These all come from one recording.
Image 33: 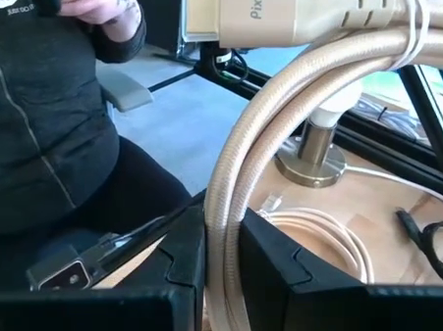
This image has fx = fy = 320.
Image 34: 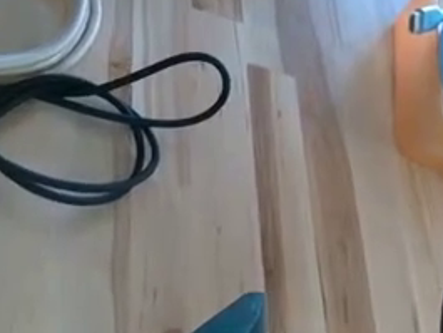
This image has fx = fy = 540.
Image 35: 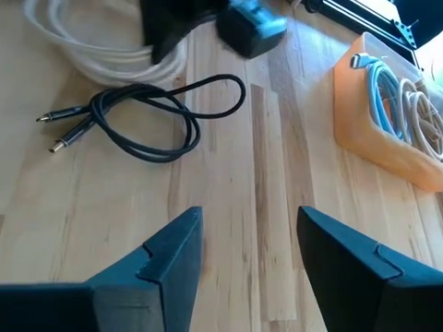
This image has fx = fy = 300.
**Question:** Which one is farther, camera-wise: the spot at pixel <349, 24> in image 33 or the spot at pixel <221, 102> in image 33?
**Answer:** the spot at pixel <221, 102> in image 33

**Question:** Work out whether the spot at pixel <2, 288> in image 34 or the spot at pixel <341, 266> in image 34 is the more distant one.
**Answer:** the spot at pixel <341, 266> in image 34

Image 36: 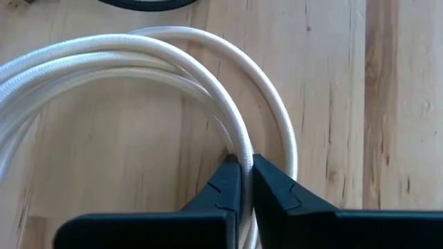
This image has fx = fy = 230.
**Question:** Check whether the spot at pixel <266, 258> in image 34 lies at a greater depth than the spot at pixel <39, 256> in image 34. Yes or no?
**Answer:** yes

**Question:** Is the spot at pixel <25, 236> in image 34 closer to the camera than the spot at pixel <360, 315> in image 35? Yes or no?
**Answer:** no

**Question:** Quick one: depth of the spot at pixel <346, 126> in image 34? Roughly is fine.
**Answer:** 451 mm

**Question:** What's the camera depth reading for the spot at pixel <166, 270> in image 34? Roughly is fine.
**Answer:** 331 mm

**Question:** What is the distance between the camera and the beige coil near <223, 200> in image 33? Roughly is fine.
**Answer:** 92 mm

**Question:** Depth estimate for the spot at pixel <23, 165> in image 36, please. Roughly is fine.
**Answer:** 117 mm

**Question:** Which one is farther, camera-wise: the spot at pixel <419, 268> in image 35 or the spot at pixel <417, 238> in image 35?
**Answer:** the spot at pixel <417, 238> in image 35

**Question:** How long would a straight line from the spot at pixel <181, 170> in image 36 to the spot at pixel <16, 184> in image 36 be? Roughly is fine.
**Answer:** 89 mm

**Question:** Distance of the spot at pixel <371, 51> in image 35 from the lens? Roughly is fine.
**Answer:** 456 mm

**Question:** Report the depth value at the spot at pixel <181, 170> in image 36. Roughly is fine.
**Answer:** 113 mm

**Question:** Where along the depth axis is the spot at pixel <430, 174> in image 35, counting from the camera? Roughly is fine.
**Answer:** 443 mm

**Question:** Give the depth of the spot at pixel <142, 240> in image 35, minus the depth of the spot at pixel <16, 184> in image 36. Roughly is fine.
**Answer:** 141 mm

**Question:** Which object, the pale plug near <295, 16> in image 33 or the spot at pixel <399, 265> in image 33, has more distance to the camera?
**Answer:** the spot at pixel <399, 265> in image 33

